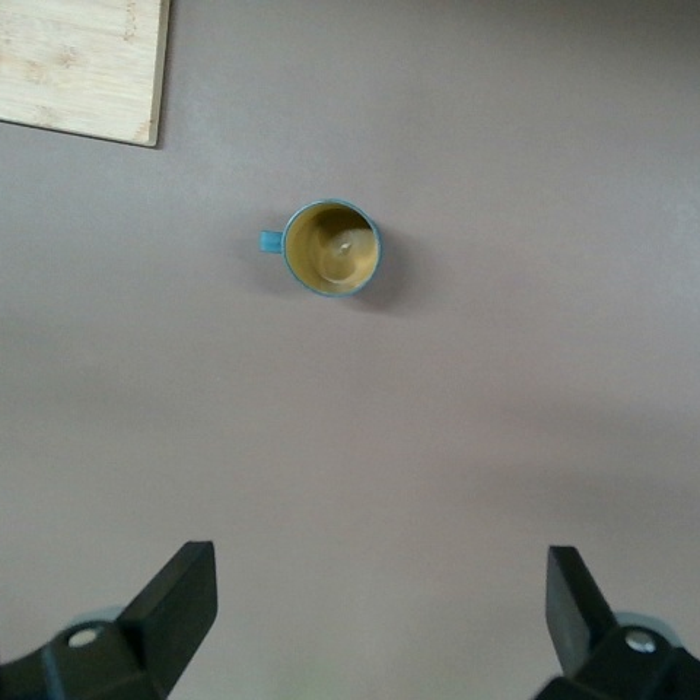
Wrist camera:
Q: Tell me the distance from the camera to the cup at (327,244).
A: ~0.564 metres
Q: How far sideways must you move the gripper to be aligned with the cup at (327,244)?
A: left by 0.081 metres
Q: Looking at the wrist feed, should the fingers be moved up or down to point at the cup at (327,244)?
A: up
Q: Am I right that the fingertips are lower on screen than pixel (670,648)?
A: no
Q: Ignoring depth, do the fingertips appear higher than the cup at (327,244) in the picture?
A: no
